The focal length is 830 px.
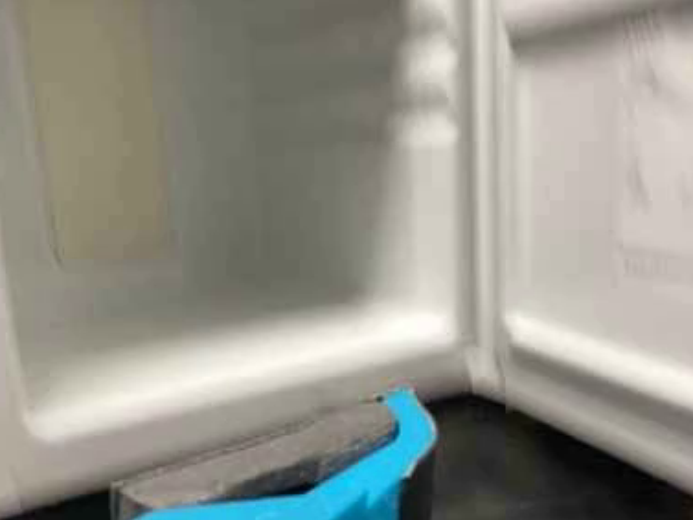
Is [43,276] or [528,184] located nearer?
[528,184]

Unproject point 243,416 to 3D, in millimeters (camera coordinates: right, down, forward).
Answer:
(-58, 88, 456)

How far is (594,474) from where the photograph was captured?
495mm

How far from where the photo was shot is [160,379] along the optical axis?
507mm

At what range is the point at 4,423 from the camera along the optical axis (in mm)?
391

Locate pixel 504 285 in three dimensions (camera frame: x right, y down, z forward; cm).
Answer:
(9.1, 1.5, 48.6)

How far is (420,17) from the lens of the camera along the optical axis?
51.9 centimetres

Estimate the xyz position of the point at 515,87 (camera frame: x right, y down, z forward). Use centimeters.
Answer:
(9.0, -9.2, 46.0)

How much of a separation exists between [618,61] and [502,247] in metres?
0.127

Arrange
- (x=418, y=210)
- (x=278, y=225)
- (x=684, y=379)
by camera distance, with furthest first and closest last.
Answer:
1. (x=278, y=225)
2. (x=418, y=210)
3. (x=684, y=379)

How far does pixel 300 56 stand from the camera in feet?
2.085

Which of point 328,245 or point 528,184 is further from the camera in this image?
point 328,245

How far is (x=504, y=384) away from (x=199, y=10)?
391 mm

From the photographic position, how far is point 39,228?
63.8cm

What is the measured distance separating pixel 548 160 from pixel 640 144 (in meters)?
0.066

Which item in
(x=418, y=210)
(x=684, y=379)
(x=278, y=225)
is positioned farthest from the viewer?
(x=278, y=225)

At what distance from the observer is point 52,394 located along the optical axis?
47.9 centimetres

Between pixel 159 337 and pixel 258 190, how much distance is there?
18.0 centimetres

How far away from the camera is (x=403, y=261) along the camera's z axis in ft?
1.825

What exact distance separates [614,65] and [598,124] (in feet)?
0.091

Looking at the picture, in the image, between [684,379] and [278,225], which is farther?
[278,225]

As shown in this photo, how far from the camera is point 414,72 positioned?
1.714 ft

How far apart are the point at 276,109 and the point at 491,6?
24.8 centimetres
